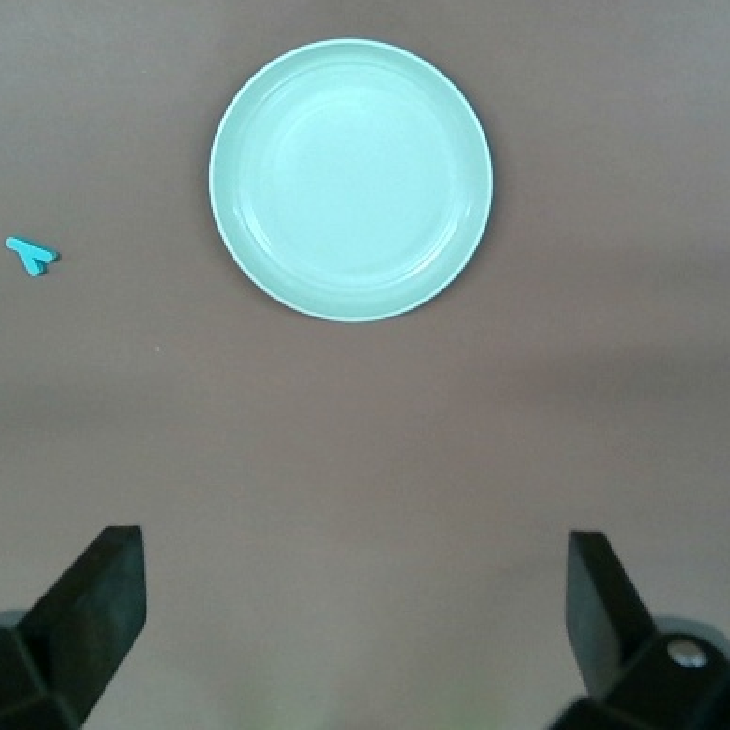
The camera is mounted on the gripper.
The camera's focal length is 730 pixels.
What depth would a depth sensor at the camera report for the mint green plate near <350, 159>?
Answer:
Roughly 52.4 cm.
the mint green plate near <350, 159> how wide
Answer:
It's about 19.9 cm across.
